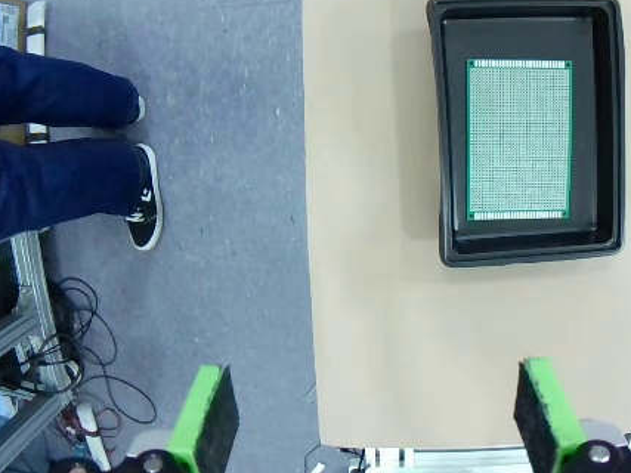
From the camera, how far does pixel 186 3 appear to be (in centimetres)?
123.1

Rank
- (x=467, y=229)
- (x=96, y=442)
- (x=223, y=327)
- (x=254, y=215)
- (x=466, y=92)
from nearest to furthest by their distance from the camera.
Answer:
(x=466, y=92) < (x=467, y=229) < (x=254, y=215) < (x=223, y=327) < (x=96, y=442)

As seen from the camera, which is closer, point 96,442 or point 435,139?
point 435,139

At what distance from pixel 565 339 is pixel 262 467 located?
4.583 ft

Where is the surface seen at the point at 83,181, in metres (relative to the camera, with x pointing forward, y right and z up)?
(1.010, -0.474, 0.107)

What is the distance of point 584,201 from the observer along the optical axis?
369 mm

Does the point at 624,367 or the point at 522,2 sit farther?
the point at 624,367

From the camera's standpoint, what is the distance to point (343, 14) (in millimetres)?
363

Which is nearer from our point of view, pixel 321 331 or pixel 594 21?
pixel 594 21

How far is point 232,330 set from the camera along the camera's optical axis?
1452 millimetres

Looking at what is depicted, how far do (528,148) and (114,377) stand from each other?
154.4 cm

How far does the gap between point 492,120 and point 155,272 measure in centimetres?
123.9

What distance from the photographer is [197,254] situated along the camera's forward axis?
1.408 metres

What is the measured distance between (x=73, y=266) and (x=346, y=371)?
129.7cm

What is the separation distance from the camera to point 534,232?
382 millimetres

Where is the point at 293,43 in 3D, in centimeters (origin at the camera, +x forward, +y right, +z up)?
(121.5, -6.0, 45.9)

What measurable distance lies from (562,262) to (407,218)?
13.0 cm

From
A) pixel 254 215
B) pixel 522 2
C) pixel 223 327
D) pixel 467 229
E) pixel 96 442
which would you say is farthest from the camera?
pixel 96 442

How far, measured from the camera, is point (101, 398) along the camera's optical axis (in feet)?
5.303

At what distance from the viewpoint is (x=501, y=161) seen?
37.3 centimetres

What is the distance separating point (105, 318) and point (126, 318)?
0.076 m

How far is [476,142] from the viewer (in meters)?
0.372

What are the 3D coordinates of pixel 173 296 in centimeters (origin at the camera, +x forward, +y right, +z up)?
(145.6, -40.0, -16.9)
